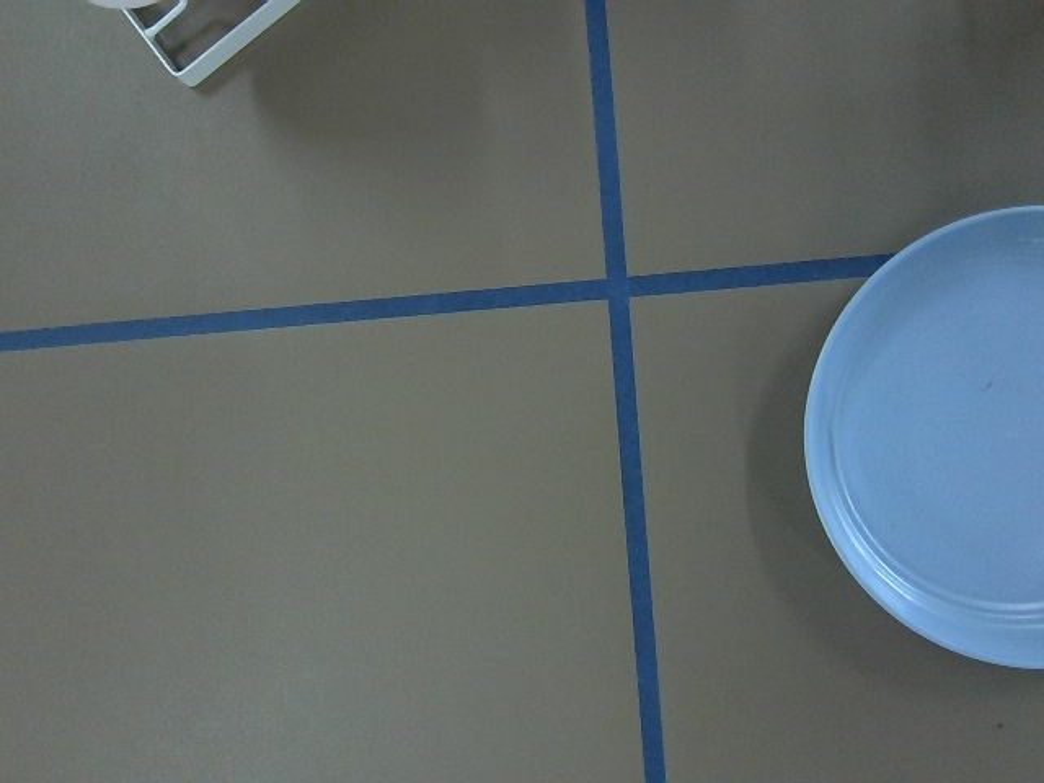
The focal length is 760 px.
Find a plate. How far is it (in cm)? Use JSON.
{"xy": [946, 441], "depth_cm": 35.3}
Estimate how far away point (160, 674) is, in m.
0.386
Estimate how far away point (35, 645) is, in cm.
39.1
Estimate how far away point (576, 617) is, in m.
0.368
